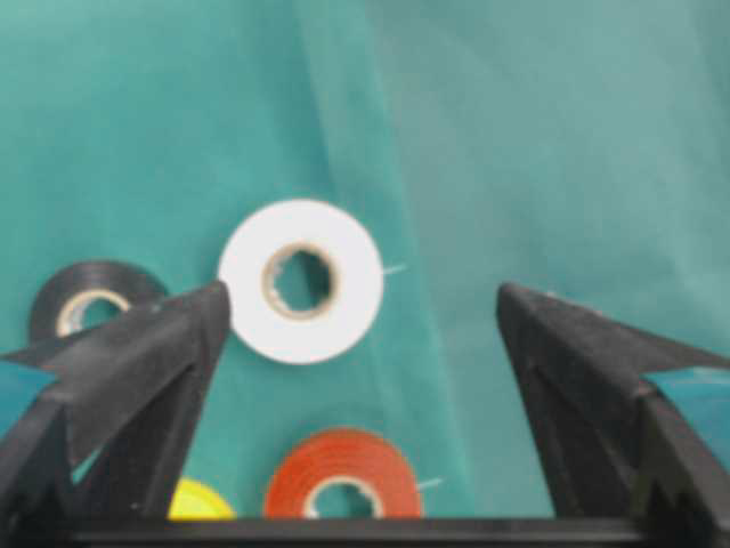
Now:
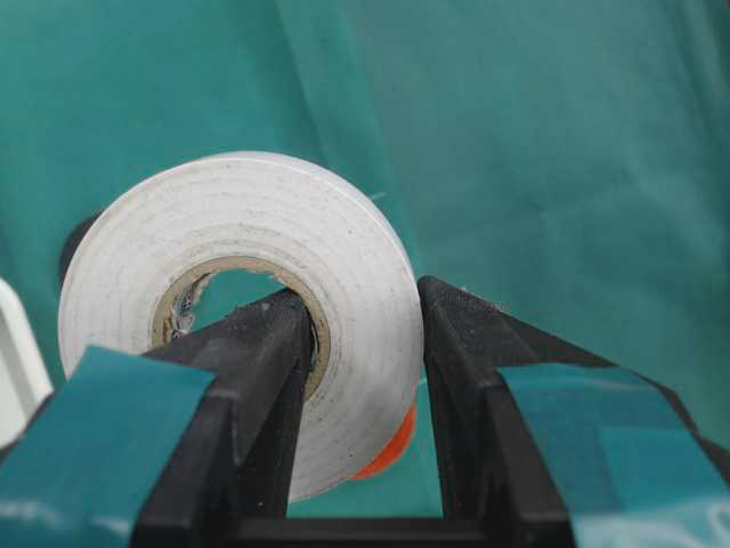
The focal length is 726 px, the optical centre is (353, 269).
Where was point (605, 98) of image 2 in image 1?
[650, 184]
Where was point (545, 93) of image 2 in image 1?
[587, 172]
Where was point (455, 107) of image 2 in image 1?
[489, 179]
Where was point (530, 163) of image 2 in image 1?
[567, 247]
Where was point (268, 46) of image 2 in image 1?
[290, 94]
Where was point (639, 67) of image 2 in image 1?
[689, 154]
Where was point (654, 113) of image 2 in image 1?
[702, 205]
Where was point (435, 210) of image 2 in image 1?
[458, 290]
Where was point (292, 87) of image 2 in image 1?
[312, 141]
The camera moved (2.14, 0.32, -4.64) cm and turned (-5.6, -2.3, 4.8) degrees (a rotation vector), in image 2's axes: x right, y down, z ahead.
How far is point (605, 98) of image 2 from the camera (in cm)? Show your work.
In image 1: (650, 184)
Lens distortion: small
With the camera's turn undone = (650, 184) rotated by (5.6, 2.3, -4.8) degrees = (679, 82)
Disparity in x = 679 - 605 = 74 px
Pixels from centre = 679 - 353 = 326 px
Depth = (focal length · move right - pixels from centre · move ahead) / disparity = (726 · 2.14 - 326 · (-4.64)) / 74 = (1553.64 - (-1512.64)) / 74 = 3066.28 / 74 = 41.4 cm
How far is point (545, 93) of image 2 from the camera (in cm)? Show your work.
In image 1: (587, 172)
Lens distortion: small
With the camera's turn undone = (587, 172) rotated by (5.6, 2.3, -4.8) degrees = (612, 75)
Disparity in x = 612 - 545 = 67 px
Pixels from centre = 612 - 353 = 259 px
Depth = (focal length · move right - pixels from centre · move ahead) / disparity = (726 · 2.14 - 259 · (-4.64)) / 67 = (1553.64 - (-1201.76)) / 67 = 2755.4 / 67 = 41.1 cm
